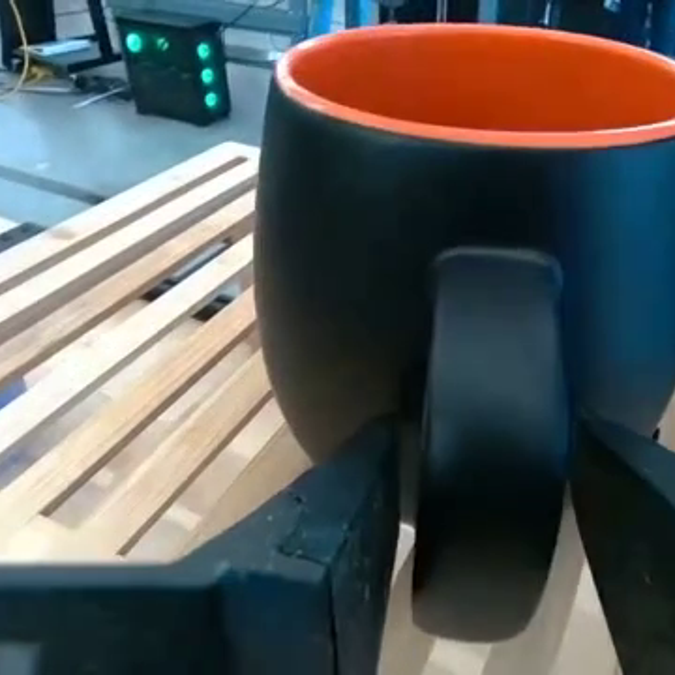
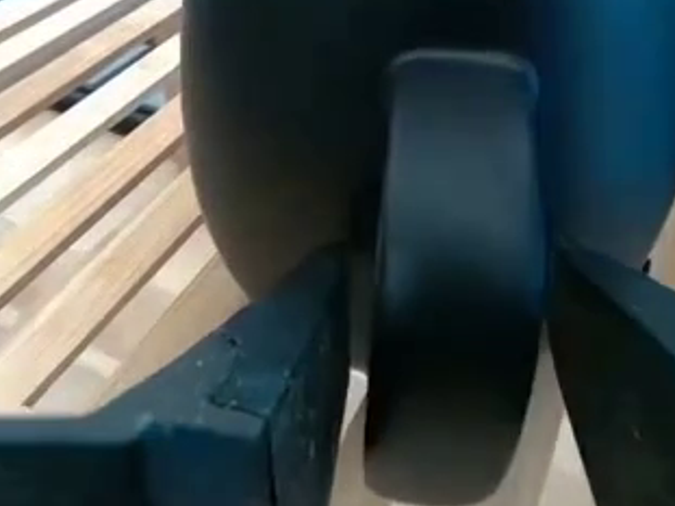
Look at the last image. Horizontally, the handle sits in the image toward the right.
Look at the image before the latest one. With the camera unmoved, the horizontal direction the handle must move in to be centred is left.
